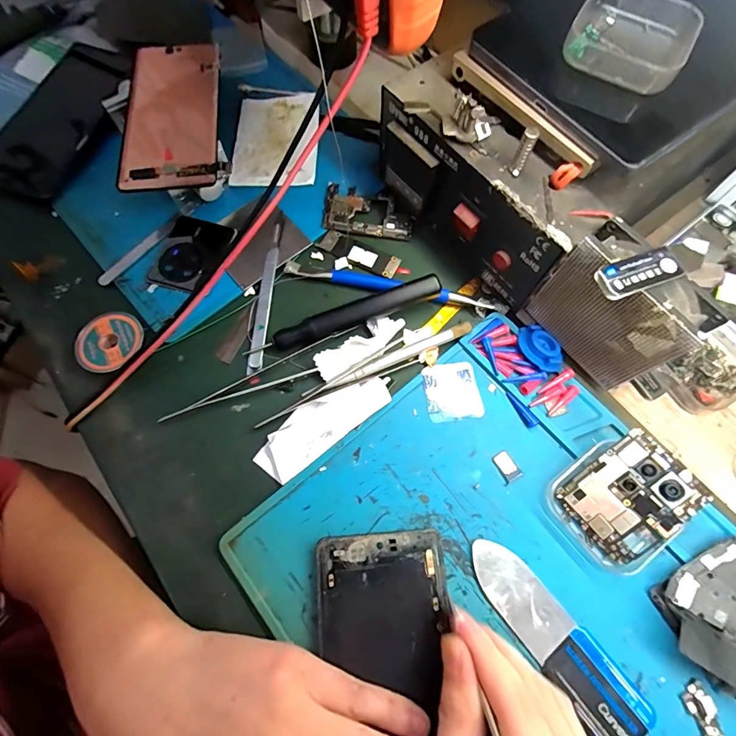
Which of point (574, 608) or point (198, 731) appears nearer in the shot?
point (198, 731)

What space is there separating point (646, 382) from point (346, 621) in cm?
25.3

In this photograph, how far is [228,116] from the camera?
337 millimetres

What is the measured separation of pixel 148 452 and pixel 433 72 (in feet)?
1.022

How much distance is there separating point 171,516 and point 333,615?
115 millimetres

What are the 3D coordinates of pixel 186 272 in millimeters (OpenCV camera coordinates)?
(-139, -74, 306)

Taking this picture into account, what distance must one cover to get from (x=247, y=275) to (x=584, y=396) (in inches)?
10.15

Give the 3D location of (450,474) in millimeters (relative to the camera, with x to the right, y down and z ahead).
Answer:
(53, 69, 257)

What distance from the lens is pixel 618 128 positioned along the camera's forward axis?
22.9 cm

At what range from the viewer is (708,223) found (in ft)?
1.063

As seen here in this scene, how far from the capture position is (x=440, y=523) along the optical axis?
248 millimetres

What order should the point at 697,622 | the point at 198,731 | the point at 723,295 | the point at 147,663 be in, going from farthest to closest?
the point at 723,295, the point at 697,622, the point at 147,663, the point at 198,731

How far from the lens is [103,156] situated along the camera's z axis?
0.330m

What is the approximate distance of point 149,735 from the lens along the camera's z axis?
179 millimetres

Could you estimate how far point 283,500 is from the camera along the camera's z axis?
0.252m

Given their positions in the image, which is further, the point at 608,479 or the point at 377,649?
the point at 608,479

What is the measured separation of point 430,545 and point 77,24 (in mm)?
573

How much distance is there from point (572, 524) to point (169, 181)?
36.5cm

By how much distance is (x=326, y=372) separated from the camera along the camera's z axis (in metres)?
0.276

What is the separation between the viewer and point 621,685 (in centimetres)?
21.7

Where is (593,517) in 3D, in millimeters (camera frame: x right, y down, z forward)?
(136, 90, 241)

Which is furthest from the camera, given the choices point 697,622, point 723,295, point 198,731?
point 723,295

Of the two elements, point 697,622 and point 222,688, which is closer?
point 222,688
